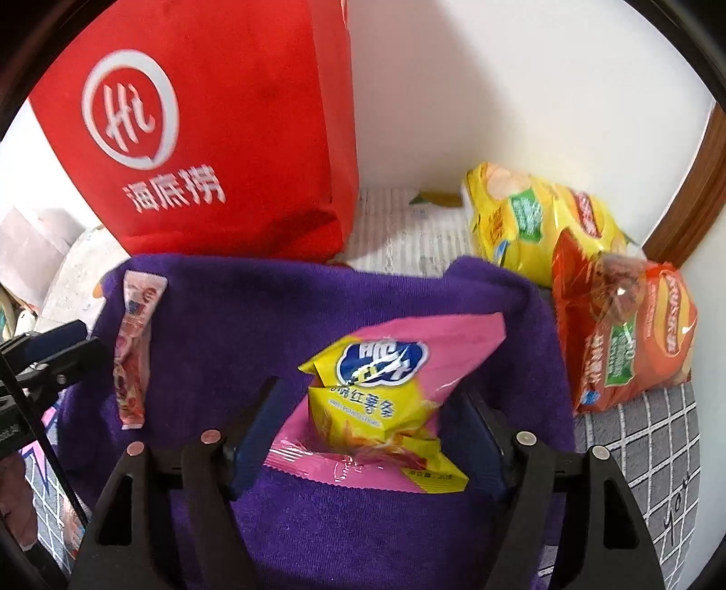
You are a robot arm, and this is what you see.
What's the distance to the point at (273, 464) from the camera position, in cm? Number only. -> 13.0
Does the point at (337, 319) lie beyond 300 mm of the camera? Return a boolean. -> false
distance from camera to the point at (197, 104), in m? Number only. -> 0.087
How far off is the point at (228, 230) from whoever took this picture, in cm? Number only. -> 16.7
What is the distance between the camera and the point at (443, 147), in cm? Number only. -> 22.7
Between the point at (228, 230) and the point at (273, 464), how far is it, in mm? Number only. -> 150
